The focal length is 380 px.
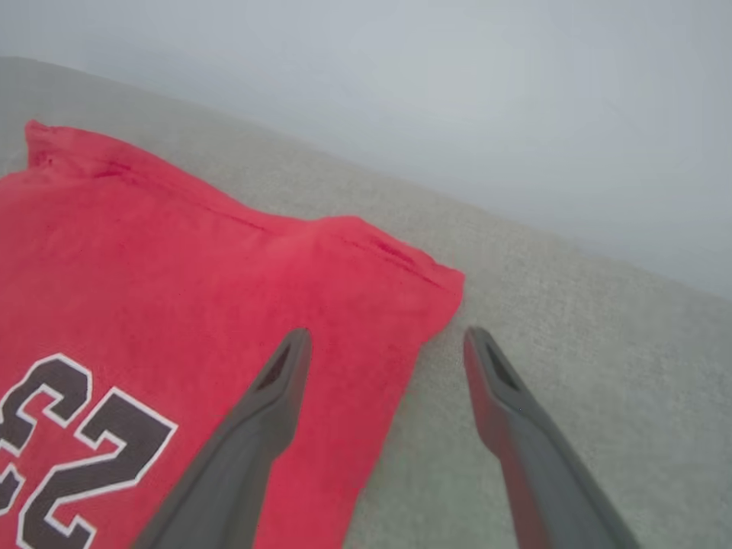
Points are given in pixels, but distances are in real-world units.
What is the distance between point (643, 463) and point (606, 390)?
0.040 meters

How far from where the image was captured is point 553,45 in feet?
0.974

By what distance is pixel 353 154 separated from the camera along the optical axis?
48.3 cm

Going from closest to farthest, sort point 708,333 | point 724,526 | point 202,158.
point 724,526, point 708,333, point 202,158

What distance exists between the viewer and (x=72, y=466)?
19.1cm

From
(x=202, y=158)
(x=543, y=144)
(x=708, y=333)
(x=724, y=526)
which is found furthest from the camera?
(x=543, y=144)

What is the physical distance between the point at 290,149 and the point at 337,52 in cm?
13.3

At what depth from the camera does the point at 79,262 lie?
25.3 centimetres

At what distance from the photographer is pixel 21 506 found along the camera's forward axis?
183 millimetres

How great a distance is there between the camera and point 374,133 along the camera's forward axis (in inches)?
17.48

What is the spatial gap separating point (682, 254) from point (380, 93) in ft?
1.243

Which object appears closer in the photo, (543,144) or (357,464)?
(357,464)

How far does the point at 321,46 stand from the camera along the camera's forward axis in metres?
0.381

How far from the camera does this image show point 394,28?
33.8 cm

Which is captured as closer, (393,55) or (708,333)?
(708,333)

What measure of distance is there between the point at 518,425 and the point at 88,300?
262 mm

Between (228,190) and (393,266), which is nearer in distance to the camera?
(393,266)

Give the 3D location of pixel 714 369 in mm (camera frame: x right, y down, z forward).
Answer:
(216, 59, 223)

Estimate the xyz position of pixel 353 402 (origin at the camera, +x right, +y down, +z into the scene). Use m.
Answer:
(-0.007, 0.069, 0.206)

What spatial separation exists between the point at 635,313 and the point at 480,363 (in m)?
0.213

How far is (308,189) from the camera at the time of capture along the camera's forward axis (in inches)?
11.62

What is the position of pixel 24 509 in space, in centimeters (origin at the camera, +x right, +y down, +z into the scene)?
(-16.8, 11.6, 18.3)

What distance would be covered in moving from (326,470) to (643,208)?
40.1cm
